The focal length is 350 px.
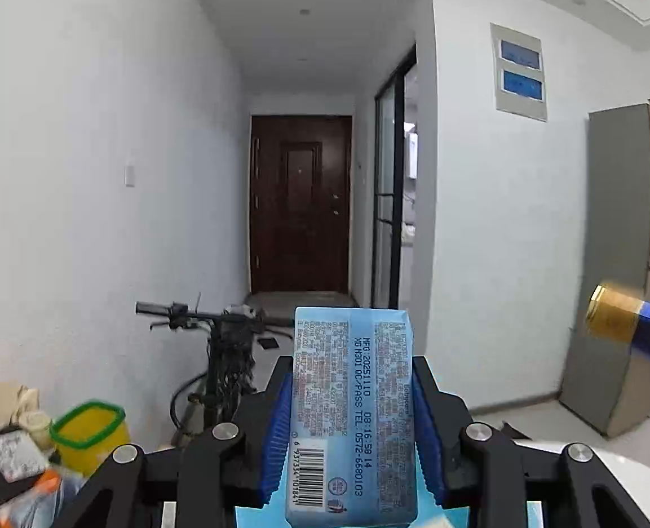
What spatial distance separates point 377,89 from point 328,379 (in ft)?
10.417

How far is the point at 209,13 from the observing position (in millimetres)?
1759

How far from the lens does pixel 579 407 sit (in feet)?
4.868

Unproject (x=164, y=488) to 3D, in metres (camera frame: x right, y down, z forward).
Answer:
(-0.040, 0.053, 0.064)

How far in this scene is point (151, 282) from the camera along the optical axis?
4.578ft

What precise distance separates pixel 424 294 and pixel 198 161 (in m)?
1.558

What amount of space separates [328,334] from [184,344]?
191.1cm

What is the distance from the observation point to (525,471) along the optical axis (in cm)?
6.1

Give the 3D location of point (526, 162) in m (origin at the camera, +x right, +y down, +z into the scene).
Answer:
(0.982, -0.513, 1.452)

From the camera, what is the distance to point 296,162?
13.176 ft

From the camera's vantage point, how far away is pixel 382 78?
8.514 feet

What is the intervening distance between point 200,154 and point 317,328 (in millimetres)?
2232

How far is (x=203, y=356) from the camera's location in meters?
2.134

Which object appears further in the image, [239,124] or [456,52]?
[239,124]

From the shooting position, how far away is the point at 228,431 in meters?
0.078

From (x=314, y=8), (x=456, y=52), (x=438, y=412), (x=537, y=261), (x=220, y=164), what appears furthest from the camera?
(x=220, y=164)

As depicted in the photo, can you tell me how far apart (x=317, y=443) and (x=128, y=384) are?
130.9 cm

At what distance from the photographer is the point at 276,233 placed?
4160 millimetres

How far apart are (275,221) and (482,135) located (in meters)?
3.013

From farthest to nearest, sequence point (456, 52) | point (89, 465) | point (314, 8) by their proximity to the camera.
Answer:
point (314, 8) → point (456, 52) → point (89, 465)

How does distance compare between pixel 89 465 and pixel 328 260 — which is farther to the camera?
pixel 328 260

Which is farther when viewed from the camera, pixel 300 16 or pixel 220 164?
pixel 220 164

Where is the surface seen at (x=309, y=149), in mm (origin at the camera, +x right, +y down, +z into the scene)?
(-201, -1368, 3997)
